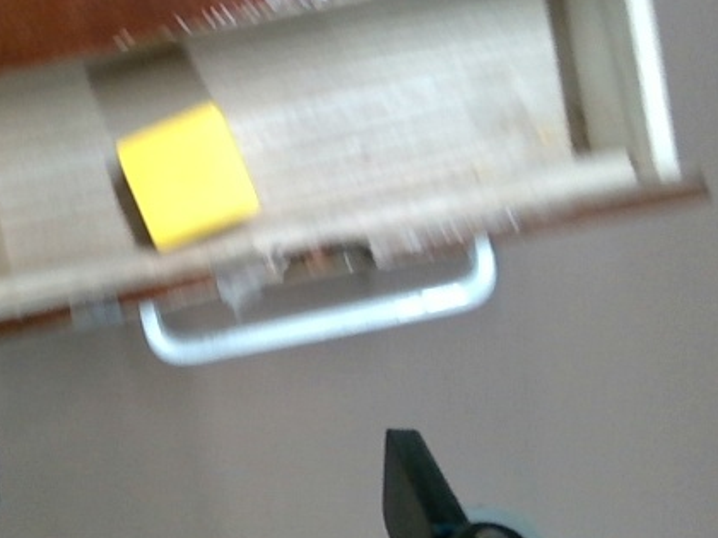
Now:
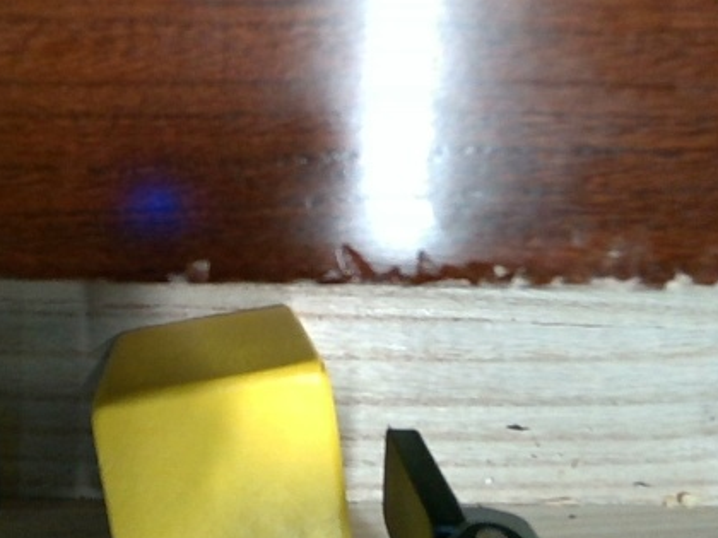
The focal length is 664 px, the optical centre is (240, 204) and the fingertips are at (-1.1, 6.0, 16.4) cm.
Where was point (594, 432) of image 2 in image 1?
[414, 152]
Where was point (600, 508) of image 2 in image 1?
[432, 195]
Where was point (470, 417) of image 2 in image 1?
[337, 155]
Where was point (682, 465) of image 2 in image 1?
[474, 160]
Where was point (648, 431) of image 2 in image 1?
[446, 144]
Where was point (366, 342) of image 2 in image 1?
[259, 112]
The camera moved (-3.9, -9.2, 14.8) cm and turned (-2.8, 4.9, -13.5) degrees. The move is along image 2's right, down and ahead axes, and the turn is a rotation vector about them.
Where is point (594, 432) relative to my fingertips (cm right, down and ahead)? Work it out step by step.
In image 1: (414, 152)
Lens distortion: small
Without the rotation = (414, 152) rotated by (2.8, -4.9, 13.5) degrees = (366, 156)
Parallax in y = 156 − 432 = -276 px
Pixels from centre = 156 − 204 = -48 px
Depth = (focal length × move down − pixels from centre × move ahead) ÷ parallax = (664 × (-9.2) − (-48) × 14.8) ÷ (-276) = (-6108.8 − (-710.4)) ÷ (-276) = -5398.4 ÷ (-276) = 19.6 cm
Right of the camera ≈ 10.6 cm
Down from the camera ≈ 6.8 cm
Offset = (right, down, depth) − fingertips = (10.6, 6.8, 19.6) − (-1.1, 6.0, 16.4) = (11.7, 0.8, 3.2) cm
If I closed now, would that point be between the fingertips? no
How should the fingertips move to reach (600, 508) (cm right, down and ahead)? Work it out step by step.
In image 1: (432, 195)
Lens distortion: small
Without the rotation = (432, 195) rotated by (2.8, -4.9, 13.5) degrees = (373, 201)
Parallax in y = 201 − 508 = -307 px
Pixels from centre = 201 − 204 = -3 px
Depth = (focal length × move down − pixels from centre × move ahead) ÷ parallax = (664 × (-9.2) − (-3) × 14.8) ÷ (-307) = (-6108.8 − (-44.4)) ÷ (-307) = -6064.4 ÷ (-307) = 19.8 cm
Right of the camera ≈ 10.9 cm
Down from the camera ≈ 9.2 cm
Offset = (right, down, depth) − fingertips = (10.9, 9.2, 19.8) − (-1.1, 6.0, 16.4) = (12.0, 3.2, 3.4) cm
If I closed now, would that point be between the fingertips? no
